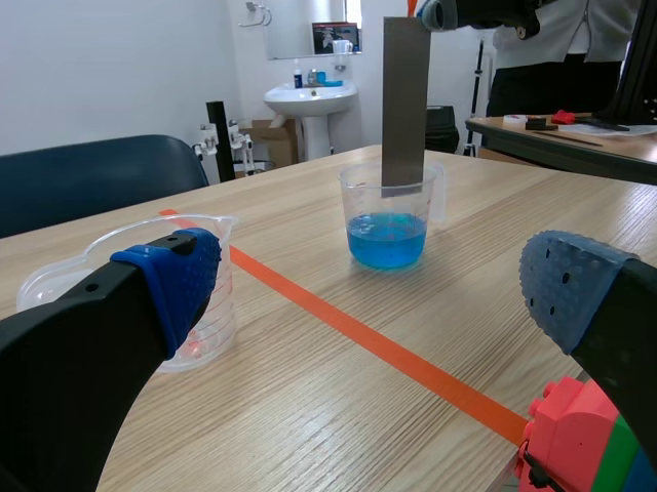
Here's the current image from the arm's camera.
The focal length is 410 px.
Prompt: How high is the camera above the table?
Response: 19 cm

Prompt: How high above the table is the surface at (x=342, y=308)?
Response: 0 cm

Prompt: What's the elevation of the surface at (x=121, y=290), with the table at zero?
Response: 15 cm

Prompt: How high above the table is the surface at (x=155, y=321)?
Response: 14 cm

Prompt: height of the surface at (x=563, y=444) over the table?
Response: 3 cm

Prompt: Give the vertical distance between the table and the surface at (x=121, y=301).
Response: 15 cm

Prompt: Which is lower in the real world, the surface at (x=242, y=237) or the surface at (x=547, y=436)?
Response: the surface at (x=242, y=237)

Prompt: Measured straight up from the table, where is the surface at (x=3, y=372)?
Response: 15 cm

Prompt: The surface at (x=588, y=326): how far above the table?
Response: 14 cm

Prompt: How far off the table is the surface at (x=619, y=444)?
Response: 5 cm

